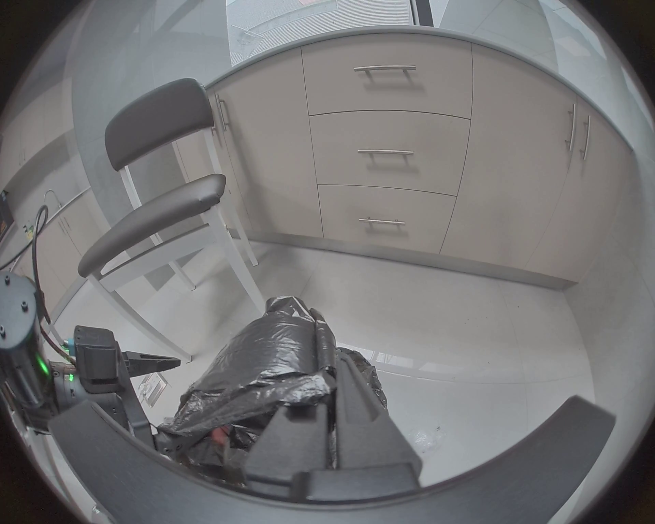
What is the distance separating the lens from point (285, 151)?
0.530 meters

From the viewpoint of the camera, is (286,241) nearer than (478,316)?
No

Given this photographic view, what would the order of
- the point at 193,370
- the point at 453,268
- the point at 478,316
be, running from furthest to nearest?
the point at 453,268 > the point at 478,316 > the point at 193,370

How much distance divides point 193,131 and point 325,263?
71.0cm

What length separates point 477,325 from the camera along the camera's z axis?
462 millimetres

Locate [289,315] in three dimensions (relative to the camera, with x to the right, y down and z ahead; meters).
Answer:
(-0.018, 0.025, 0.080)

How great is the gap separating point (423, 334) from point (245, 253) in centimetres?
88.4

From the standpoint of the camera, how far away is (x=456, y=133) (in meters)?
0.329

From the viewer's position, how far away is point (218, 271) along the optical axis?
0.806 m

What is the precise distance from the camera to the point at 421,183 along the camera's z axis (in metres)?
0.456

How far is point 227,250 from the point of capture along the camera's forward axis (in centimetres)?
33.7

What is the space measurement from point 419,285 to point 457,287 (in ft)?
0.541

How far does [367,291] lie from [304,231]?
14.05 inches

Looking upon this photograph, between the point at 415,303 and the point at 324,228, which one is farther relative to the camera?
the point at 324,228

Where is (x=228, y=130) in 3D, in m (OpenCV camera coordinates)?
(-0.376, -0.507, 0.525)

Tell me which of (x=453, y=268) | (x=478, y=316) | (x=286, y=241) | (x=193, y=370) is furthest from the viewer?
(x=286, y=241)

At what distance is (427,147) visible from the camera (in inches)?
15.20

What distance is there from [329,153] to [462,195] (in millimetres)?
421

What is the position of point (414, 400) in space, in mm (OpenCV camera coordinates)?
(220, 344, 348)

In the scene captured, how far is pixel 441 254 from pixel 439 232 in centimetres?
9.5

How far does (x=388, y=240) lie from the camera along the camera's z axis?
0.624m

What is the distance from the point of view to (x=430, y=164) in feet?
1.352

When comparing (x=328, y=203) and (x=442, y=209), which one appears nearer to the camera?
(x=442, y=209)
